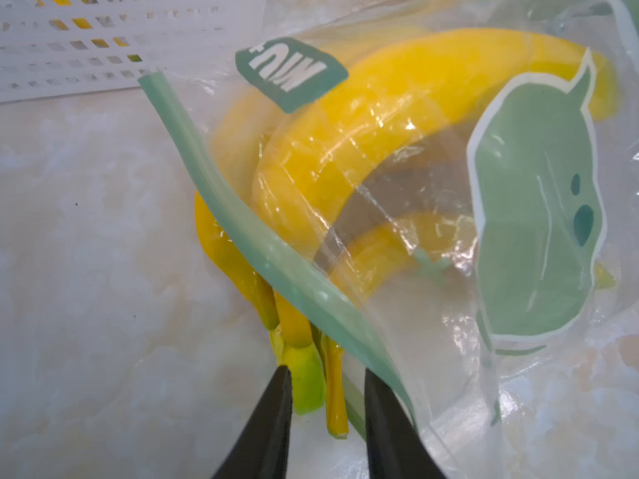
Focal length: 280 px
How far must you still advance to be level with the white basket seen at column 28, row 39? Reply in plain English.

That'd be 11.2 centimeters.

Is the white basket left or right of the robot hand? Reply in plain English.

I'd say left.

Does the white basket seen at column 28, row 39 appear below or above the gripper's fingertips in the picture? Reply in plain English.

The white basket seen at column 28, row 39 appears above the gripper's fingertips in the picture.

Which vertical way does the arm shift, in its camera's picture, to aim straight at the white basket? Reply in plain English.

It has to go up to point at the white basket.

